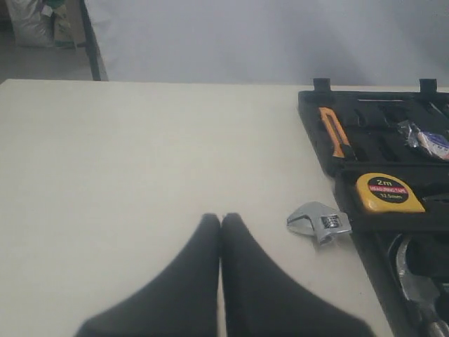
Input: In this gripper camera view, is the yellow tape measure too wide to fit between fingers that open to 10 centimeters? (yes/no)
Output: no
Input: Keeping the camera still, which direction would the yellow tape measure have to move to be centred left-to-right in the image? Answer left or right.
Output: left
